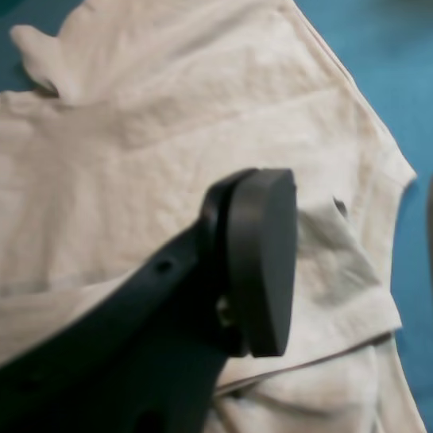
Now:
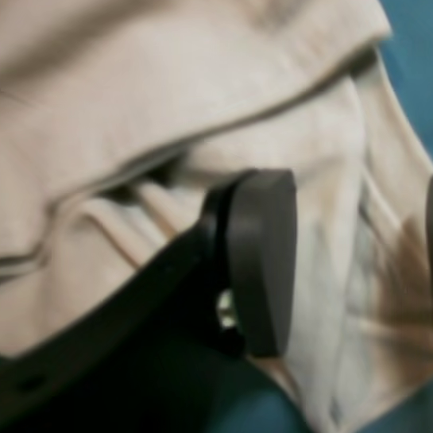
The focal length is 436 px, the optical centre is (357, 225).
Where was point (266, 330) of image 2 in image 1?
on the gripper
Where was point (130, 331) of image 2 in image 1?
on the gripper
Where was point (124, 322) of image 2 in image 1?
on the gripper
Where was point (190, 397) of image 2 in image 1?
on the gripper
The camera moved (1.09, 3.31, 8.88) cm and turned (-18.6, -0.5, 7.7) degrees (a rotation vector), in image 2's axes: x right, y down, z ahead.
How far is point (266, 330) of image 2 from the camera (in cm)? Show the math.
Match in image 1: it moves with the camera, so can't triangulate
Depth ≈ 9.0 cm
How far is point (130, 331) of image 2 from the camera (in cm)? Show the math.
Match in image 1: it moves with the camera, so can't triangulate
Depth ≈ 6.4 cm
